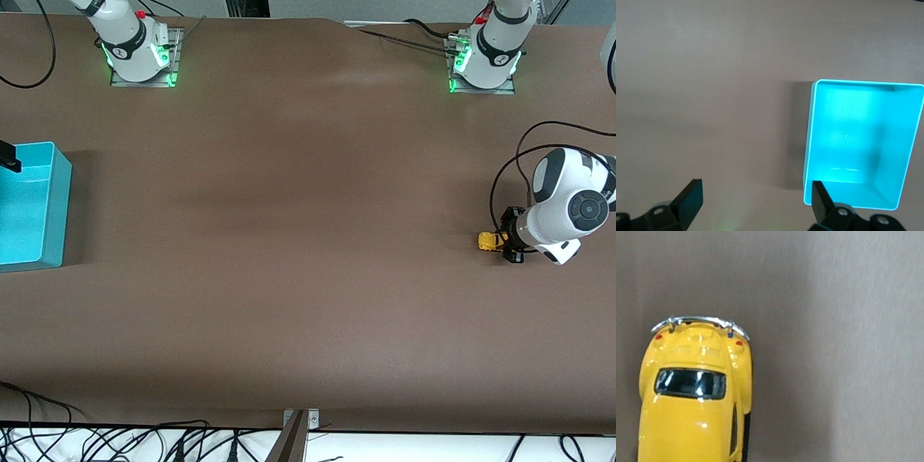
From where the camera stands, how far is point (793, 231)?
0.164m

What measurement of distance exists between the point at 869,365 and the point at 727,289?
0.213ft

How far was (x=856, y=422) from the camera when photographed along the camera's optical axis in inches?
6.87

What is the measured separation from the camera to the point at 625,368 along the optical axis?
171 millimetres

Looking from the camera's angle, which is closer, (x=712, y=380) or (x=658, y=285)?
(x=712, y=380)

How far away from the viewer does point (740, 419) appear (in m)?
0.154

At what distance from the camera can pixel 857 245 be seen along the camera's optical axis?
0.165 metres

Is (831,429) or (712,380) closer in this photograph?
(712,380)

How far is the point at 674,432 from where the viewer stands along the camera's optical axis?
141 mm

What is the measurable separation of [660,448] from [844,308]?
90 mm

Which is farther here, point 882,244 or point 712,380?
point 882,244

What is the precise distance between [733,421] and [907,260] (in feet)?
0.301

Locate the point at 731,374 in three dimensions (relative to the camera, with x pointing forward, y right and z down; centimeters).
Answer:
(15.0, -1.5, 1.0)

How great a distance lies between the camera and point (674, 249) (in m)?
0.164

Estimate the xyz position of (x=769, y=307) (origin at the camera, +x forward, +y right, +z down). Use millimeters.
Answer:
(168, -1, -16)

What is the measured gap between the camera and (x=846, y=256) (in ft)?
0.542

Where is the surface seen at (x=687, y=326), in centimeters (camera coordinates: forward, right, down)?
(15.3, -3.2, -0.8)

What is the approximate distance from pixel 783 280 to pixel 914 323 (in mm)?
54

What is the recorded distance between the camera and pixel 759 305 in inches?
6.59

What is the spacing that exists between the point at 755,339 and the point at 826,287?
35 mm
